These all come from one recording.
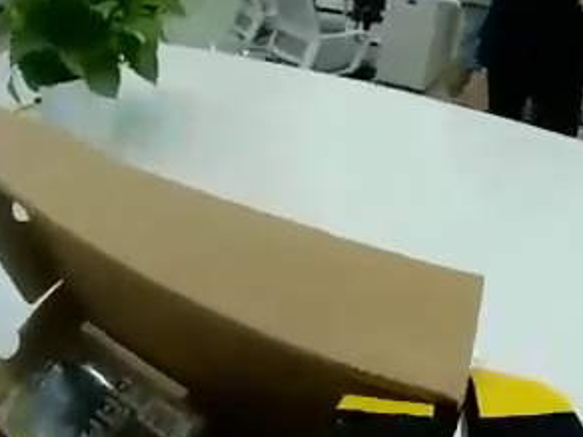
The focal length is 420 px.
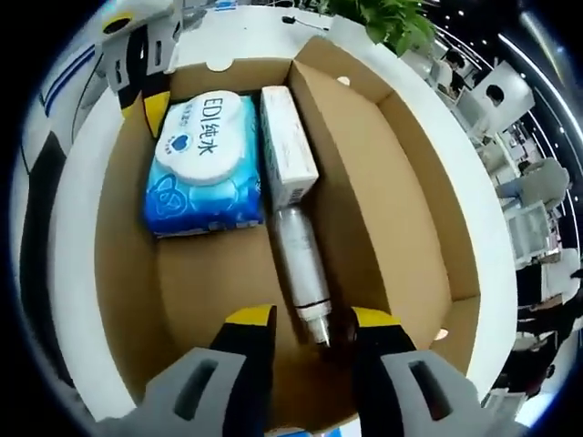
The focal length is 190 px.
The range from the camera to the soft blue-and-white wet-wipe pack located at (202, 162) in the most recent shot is 113 mm.
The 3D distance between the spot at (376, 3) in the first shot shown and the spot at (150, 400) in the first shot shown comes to 3267 mm.
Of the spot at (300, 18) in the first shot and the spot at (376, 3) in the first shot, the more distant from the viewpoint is the spot at (376, 3) in the first shot.
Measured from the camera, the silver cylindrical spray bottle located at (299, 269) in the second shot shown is 140 mm away.
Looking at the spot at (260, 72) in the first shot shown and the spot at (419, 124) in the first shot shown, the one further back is the spot at (260, 72) in the first shot shown.
